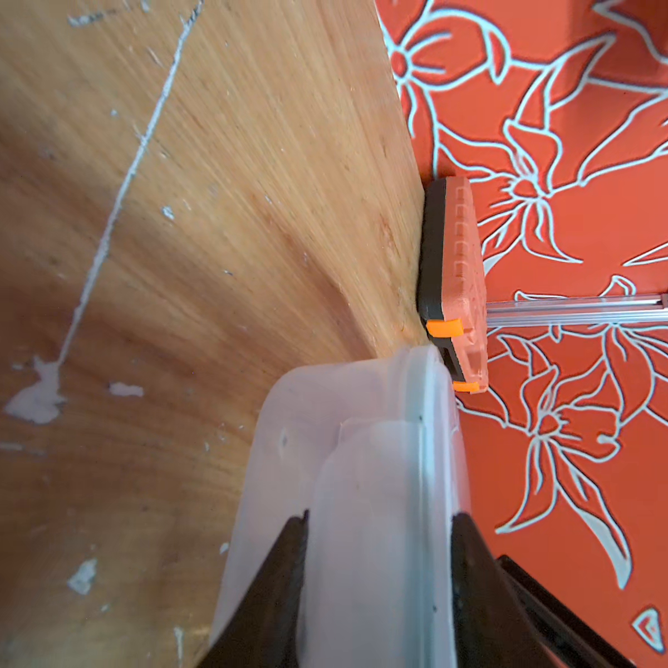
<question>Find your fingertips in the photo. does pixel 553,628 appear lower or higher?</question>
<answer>lower</answer>
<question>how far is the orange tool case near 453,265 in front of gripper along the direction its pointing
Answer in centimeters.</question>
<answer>33.1</answer>
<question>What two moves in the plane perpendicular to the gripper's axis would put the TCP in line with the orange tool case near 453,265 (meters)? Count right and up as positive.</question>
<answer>(0.085, -0.045)</answer>
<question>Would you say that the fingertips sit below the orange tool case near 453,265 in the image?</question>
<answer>yes</answer>
